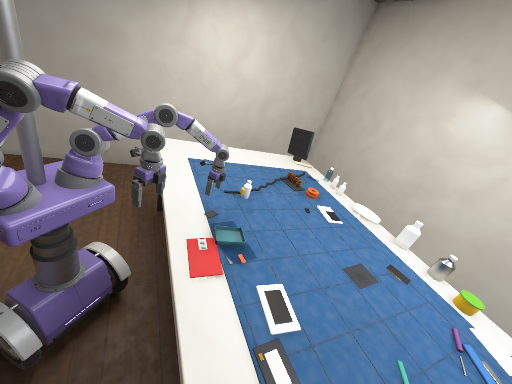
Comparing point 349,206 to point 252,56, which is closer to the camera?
point 349,206

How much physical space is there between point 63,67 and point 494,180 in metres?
3.904

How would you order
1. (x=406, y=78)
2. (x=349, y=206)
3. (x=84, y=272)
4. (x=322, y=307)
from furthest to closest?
(x=406, y=78), (x=349, y=206), (x=84, y=272), (x=322, y=307)

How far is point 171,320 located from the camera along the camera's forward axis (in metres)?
1.444

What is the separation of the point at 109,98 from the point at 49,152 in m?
0.894

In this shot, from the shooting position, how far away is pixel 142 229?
6.561 ft

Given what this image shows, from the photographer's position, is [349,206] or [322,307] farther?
[349,206]

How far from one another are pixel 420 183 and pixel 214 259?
7.625 ft

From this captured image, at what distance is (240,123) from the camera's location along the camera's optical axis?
10.005ft

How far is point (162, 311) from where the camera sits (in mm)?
1474

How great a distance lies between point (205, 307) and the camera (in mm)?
828

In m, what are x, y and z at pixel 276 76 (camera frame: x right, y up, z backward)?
(0.263, 1.480, -2.868)

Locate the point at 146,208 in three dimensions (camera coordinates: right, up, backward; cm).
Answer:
(-109.6, -16.5, -224.0)

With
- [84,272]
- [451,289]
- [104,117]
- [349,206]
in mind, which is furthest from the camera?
[349,206]

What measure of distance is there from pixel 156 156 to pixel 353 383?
3.251ft

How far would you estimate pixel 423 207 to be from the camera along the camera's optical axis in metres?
2.278

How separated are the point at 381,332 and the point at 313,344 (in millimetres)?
356

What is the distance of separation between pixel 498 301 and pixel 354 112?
240.9cm

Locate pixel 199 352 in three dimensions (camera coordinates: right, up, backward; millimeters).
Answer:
(-177, -504, -703)

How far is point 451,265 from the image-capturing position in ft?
4.454

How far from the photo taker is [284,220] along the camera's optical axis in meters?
1.456

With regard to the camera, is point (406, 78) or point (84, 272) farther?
point (406, 78)

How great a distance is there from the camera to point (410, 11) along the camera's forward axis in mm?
2468
